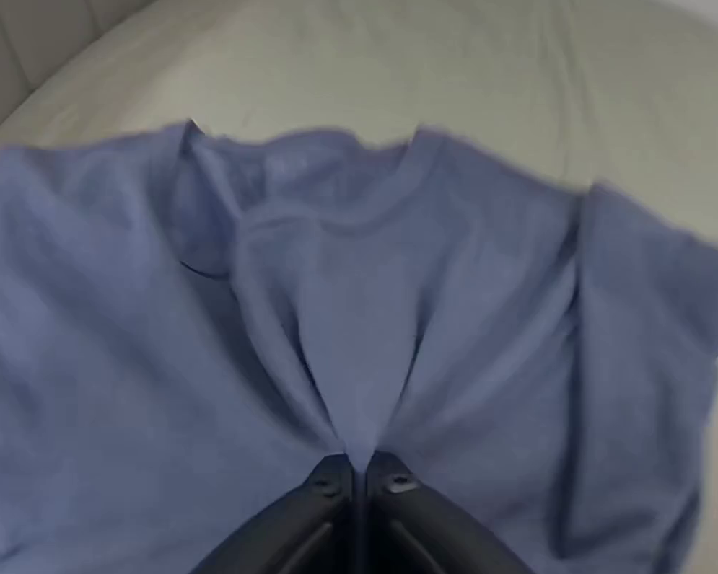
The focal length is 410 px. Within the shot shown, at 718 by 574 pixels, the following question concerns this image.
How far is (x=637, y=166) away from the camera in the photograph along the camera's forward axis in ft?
0.901

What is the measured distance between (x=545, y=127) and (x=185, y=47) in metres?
0.414

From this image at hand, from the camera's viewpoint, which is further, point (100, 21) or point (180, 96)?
point (100, 21)

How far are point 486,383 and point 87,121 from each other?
41.4cm

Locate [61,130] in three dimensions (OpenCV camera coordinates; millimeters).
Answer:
(-299, -158, 324)

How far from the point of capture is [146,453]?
14.6cm

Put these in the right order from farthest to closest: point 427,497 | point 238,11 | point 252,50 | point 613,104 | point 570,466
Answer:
point 238,11 → point 252,50 → point 613,104 → point 570,466 → point 427,497

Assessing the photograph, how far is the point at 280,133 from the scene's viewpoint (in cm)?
28.8

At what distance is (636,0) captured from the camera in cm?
63.2

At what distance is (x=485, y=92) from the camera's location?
325 millimetres

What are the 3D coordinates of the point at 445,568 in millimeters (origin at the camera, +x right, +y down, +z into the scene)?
(15, 50, 61)

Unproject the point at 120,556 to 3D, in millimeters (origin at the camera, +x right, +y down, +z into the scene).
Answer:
(-98, 111, 126)

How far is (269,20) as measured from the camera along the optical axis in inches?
17.78

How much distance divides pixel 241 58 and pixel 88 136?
176 mm

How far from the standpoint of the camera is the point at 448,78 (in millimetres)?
340

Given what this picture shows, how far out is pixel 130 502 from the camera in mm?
137

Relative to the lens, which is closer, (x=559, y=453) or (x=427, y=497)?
(x=427, y=497)

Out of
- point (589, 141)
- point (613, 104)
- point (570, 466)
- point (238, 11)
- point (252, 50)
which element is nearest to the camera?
point (570, 466)

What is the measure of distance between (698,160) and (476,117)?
0.755 ft

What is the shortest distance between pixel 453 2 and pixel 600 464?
1.988ft

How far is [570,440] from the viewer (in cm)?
15.1

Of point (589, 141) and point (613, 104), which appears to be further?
point (613, 104)

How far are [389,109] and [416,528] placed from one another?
29.9 centimetres
